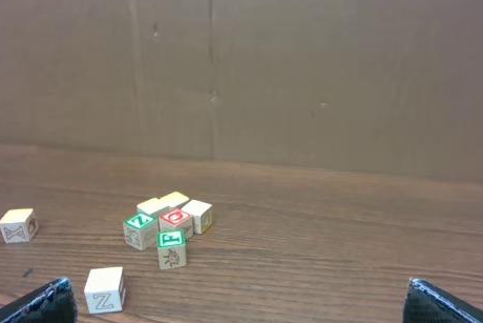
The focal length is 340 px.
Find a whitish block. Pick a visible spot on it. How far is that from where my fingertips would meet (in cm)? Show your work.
Where the fingertips would meet: pixel (236, 297), depth ≈ 9.5 cm
Whitish block: pixel (105, 290), depth ≈ 31.2 cm
Ahead = object depth - fingertip depth = 31.2 - 9.5 = 21.7 cm
Right of the fingertips ≈ -12.1 cm
Down from the fingertips ≈ 7.4 cm
Distance = √(ahead² + right² + down²) = √(21.7² + (-12.1)² + 7.4²) = 25.9 cm
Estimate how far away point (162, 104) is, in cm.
64.1
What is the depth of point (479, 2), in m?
0.48
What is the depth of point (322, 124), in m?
0.60
